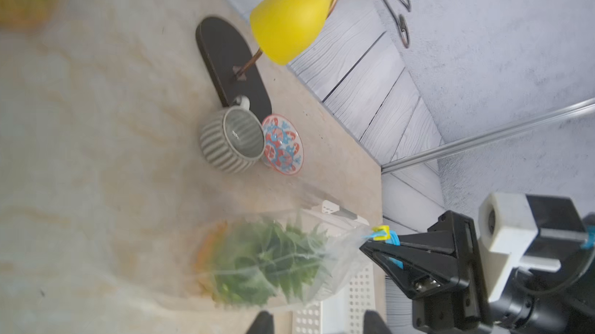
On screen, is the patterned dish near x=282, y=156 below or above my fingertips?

In the shot, the patterned dish near x=282, y=156 is above the fingertips.

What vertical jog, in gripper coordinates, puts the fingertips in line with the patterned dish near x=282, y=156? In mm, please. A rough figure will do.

The gripper's vertical error to the patterned dish near x=282, y=156, expressed in its own frame, is 102 millimeters down.

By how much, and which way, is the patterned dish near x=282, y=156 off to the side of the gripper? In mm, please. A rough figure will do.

To be in line with the patterned dish near x=282, y=156, the fingertips should slide 60 millimeters to the left.

